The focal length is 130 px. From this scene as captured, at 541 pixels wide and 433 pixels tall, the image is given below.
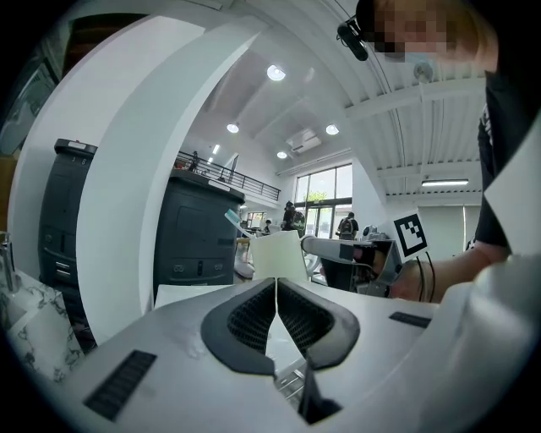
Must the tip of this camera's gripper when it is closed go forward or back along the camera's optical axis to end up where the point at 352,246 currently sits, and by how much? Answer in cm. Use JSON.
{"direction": "forward", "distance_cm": 4.3}

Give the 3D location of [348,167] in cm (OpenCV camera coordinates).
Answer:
(339.9, -219.0, 503.5)

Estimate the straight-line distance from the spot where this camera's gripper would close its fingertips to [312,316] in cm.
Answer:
4.8

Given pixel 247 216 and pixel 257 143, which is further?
pixel 247 216

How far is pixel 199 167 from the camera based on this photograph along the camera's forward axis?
5.23m

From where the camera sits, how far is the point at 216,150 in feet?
17.72

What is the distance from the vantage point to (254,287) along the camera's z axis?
3.57 inches

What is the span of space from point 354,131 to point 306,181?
5287mm

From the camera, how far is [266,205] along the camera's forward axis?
23.536ft

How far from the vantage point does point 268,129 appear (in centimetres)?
502.6

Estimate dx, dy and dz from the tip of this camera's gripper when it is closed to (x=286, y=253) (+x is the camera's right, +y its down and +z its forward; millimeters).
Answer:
(13, 7, 89)

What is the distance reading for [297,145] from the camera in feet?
17.15

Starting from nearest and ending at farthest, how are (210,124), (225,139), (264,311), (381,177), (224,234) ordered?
(264,311), (224,234), (381,177), (210,124), (225,139)

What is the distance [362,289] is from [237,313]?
0.20m

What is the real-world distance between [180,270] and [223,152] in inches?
247.84

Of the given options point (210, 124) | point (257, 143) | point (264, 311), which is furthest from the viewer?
point (257, 143)

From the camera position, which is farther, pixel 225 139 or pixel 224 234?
pixel 225 139

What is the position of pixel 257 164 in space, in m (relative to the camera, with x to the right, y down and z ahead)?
(-0.814, -2.733, 6.488)

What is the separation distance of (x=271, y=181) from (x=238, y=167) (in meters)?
2.08

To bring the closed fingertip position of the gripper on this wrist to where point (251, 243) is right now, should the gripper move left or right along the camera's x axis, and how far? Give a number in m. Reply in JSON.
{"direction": "left", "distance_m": 0.042}

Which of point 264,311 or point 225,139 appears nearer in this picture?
point 264,311

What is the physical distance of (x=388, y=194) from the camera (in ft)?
11.88

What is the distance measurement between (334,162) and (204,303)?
642.7 cm

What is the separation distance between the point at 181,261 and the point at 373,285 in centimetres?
73.1

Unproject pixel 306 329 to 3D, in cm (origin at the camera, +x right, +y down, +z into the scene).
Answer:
(2.3, 7.9, 6.9)

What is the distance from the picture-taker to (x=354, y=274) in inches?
7.37

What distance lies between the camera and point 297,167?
653.7 centimetres
